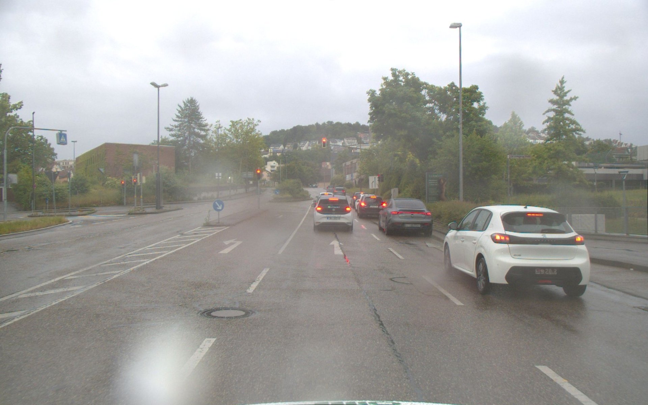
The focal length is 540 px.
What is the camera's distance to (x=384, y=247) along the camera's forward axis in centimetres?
1710

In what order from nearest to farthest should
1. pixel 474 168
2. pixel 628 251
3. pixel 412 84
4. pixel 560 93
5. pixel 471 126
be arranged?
pixel 628 251, pixel 474 168, pixel 471 126, pixel 412 84, pixel 560 93

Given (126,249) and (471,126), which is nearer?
(126,249)

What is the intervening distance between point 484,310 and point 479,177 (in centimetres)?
2349

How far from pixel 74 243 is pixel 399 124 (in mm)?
26488

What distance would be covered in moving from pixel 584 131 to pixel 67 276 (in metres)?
44.4

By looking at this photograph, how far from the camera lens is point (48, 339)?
19.4 ft

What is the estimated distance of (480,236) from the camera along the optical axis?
373 inches

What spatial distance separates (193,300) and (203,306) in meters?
0.50

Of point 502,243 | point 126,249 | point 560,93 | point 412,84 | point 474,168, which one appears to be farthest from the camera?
point 560,93

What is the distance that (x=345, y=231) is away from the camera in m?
23.7

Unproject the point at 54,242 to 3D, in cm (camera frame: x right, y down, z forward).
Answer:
(-931, 141, 1847)

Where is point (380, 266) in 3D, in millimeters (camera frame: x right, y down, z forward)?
(1177, 1474, 12590)

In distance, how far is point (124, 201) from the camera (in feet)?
216

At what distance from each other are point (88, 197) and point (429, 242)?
55838 mm

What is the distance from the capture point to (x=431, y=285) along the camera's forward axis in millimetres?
9928

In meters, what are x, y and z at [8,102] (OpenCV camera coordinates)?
(-13.91, -4.01, 23.63)

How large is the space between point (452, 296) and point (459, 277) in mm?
2209

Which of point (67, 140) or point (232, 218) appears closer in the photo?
point (232, 218)

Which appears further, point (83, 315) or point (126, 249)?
point (126, 249)

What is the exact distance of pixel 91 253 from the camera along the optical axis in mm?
14912

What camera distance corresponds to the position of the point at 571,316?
312 inches

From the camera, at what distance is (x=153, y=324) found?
262 inches
